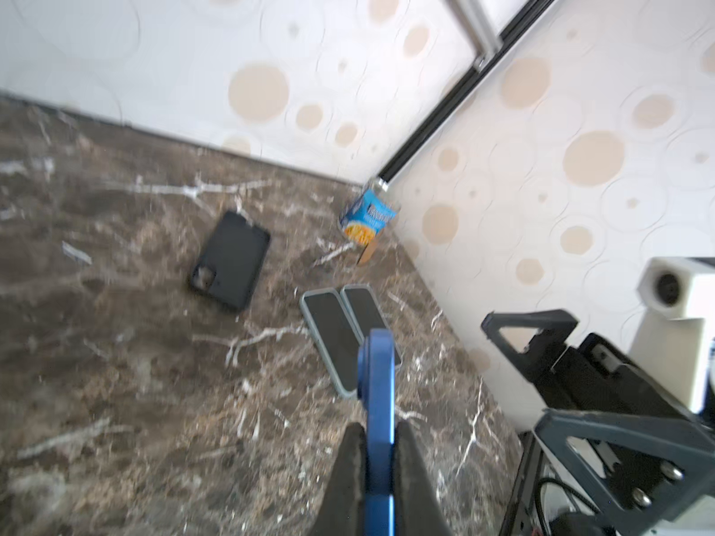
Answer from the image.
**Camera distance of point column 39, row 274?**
about 0.278 m

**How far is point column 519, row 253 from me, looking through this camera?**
about 0.683 m

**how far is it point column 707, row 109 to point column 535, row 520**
about 0.728 m

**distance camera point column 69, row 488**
about 0.221 m

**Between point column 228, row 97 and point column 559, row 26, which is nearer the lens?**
point column 228, row 97

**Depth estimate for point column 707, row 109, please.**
about 0.477 m

